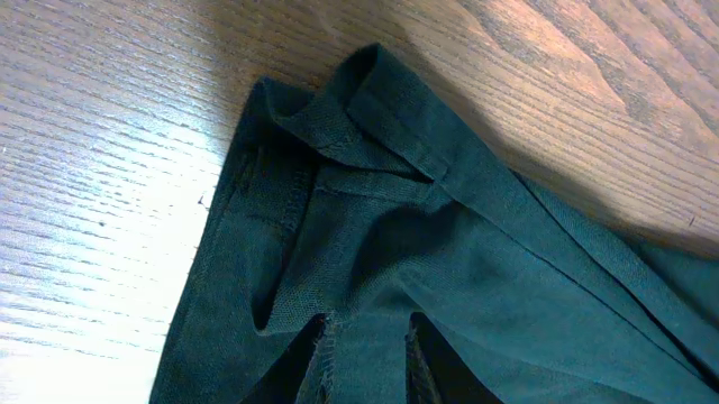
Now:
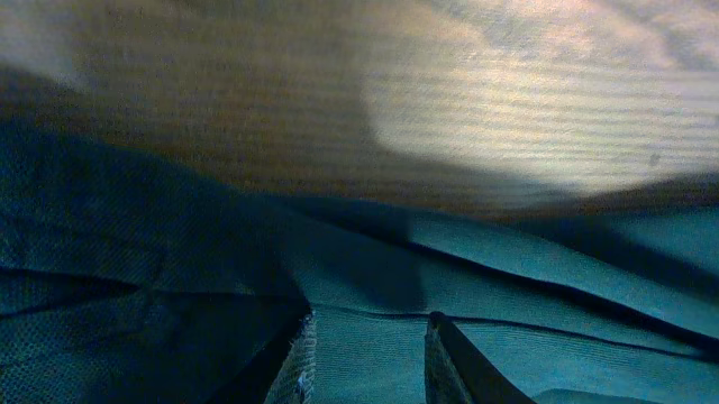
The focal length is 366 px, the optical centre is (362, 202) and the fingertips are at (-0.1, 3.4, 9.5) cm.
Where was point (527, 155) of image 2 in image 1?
[621, 190]
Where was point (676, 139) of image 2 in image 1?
[709, 213]
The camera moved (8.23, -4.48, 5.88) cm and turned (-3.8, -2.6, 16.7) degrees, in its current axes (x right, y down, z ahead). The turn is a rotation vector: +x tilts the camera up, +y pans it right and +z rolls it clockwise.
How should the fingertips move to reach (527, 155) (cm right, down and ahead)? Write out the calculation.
Same point in image 1: (621, 190)
Lens distortion: small
With the camera's turn undone = (621, 190) rotated by (3.8, 2.6, -16.7) degrees = (631, 85)
Disparity in x = 631 − 527 = 104 px
Pixels from centre = 631 − 362 = 269 px
Depth = (focal length × move right − pixels from centre × move ahead) / disparity = (366 × 8.23 − 269 × 5.88) / 104 = (3012.18 − 1581.72) / 104 = 1430.46 / 104 = 13.8 cm
Right of the camera = (x − centre x) × depth / focal length = (527 − 362) × 13.8 / 366 = 6.2 cm
Down from the camera = (y − centre y) × depth / focal length = (155 − 202) × 13.8 / 366 = -1.8 cm
From the fingertips = (right, down, depth) − fingertips = (6.2, -1.8, 13.8) − (-0.1, 3.4, 9.5) = (6.3, -5.2, 4.3) cm
Between the fingers? no
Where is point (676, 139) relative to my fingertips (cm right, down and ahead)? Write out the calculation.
Same point in image 1: (709, 213)
Lens distortion: small
With the camera's turn undone = (709, 213) rotated by (3.8, 2.6, -16.7) degrees = (729, 81)
Disparity in y = 81 − 139 = -58 px
Pixels from centre = 81 − 202 = -121 px
Depth = (focal length × move down − pixels from centre × move ahead) / disparity = (366 × (-4.48) − (-121) × 5.88) / (-58) = (-1639.68 − (-711.48)) / (-58) = -928.2 / (-58) = 16.0 cm
Right of the camera ≈ 13.9 cm
Down from the camera ≈ -2.8 cm
From the fingertips = (right, down, depth) − fingertips = (13.9, -2.8, 16.0) − (-0.1, 3.4, 9.5) = (14.0, -6.2, 6.5) cm
Between the fingers? no
